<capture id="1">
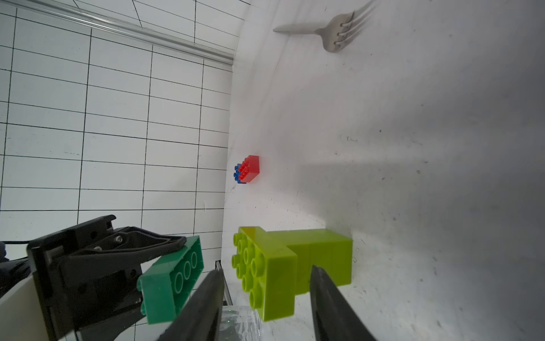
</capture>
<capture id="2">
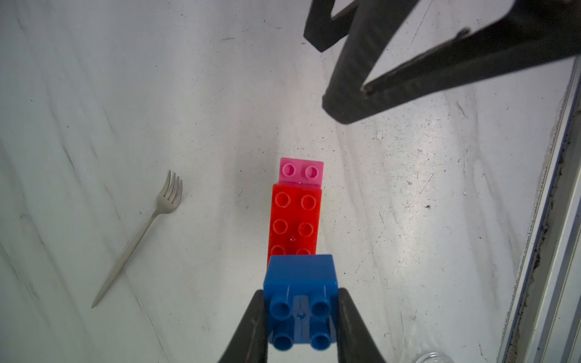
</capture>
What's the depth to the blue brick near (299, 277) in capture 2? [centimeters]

Approximately 8.3 centimeters.

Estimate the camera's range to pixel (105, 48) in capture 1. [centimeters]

Around 59.2 centimeters.

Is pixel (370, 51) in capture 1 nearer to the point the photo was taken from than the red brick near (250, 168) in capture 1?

yes

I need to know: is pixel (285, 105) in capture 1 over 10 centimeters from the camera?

yes

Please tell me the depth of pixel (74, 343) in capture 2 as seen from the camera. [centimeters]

About 26.6 centimeters.

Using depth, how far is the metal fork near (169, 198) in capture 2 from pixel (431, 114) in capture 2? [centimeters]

Estimated: 30.9 centimeters.

